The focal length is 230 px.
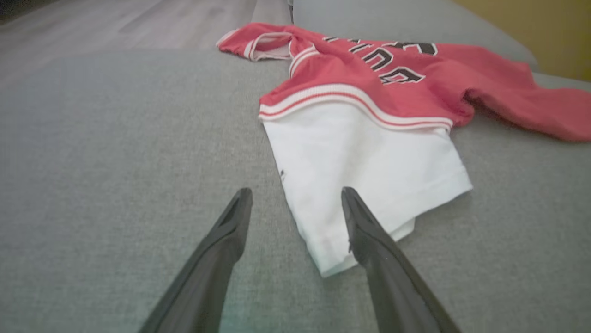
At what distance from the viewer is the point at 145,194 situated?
0.13 m

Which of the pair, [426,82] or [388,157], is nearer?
[388,157]

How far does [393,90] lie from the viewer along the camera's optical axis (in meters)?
0.20

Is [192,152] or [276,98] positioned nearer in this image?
[192,152]

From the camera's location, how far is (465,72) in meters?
0.20

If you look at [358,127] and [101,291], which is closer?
[101,291]

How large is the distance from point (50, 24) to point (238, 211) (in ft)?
6.65

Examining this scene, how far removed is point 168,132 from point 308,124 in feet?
0.34

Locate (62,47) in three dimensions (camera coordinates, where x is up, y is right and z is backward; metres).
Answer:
(0.629, -1.143, -1.038)

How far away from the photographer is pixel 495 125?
0.649ft

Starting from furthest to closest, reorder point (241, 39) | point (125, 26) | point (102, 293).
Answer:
point (125, 26) > point (241, 39) > point (102, 293)

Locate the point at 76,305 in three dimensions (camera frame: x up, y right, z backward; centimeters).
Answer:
(-5.7, -9.6, -9.3)

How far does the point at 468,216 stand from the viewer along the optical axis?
0.14 meters

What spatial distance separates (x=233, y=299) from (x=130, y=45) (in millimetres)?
1450

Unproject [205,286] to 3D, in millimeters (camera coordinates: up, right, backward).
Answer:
(-30, -24, -61)

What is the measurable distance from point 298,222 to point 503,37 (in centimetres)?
75.2

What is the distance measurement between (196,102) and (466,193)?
0.22m

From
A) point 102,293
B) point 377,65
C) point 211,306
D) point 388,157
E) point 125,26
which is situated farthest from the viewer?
point 125,26

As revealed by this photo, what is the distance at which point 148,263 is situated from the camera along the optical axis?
4.20 inches

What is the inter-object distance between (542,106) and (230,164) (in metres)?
0.30

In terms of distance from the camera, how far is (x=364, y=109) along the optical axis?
16.1 centimetres

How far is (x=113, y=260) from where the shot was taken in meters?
0.11

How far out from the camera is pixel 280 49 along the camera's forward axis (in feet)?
0.91
